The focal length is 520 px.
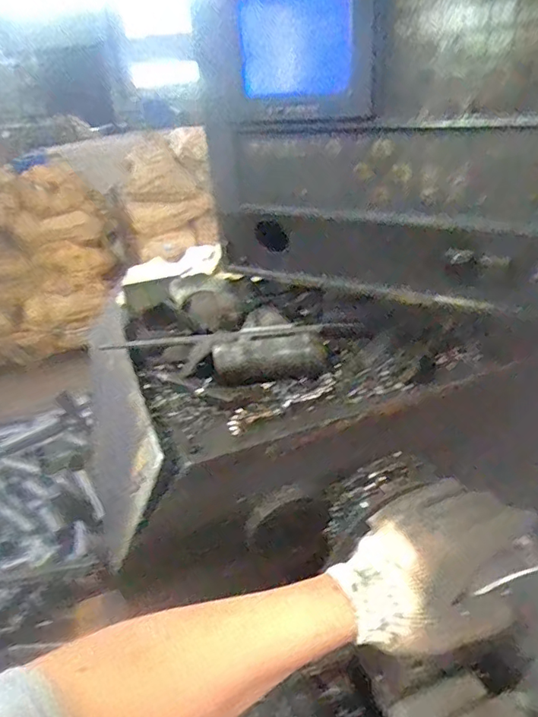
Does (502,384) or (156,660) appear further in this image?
(502,384)

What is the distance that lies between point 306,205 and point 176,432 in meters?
0.278

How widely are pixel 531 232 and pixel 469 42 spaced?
0.519 feet

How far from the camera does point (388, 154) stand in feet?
1.565

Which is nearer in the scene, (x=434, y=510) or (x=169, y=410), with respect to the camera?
(x=434, y=510)

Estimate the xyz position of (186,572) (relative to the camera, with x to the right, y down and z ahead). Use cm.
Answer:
(-8.5, 22.1, 53.3)

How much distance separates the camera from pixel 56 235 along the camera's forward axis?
256.0 centimetres

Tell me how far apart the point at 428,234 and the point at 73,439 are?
1.212 m

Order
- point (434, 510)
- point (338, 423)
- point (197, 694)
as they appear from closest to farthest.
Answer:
1. point (197, 694)
2. point (434, 510)
3. point (338, 423)

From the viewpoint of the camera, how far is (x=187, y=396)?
0.560m

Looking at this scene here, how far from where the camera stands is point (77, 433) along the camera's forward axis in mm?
1429

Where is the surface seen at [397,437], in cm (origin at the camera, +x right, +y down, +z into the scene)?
(14.1, 8.6, 56.5)

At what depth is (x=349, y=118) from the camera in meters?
0.480

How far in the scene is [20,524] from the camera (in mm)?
1390

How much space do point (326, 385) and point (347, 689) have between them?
0.350 meters

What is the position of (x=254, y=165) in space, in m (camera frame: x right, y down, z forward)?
(-0.015, -0.209, 0.556)

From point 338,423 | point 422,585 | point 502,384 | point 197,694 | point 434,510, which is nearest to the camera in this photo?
point 197,694

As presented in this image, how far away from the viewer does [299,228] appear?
570mm

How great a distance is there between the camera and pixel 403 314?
0.636 metres

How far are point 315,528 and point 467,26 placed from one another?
475 mm

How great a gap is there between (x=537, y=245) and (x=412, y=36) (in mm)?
203

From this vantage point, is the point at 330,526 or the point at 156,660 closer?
the point at 156,660

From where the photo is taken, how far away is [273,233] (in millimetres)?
589
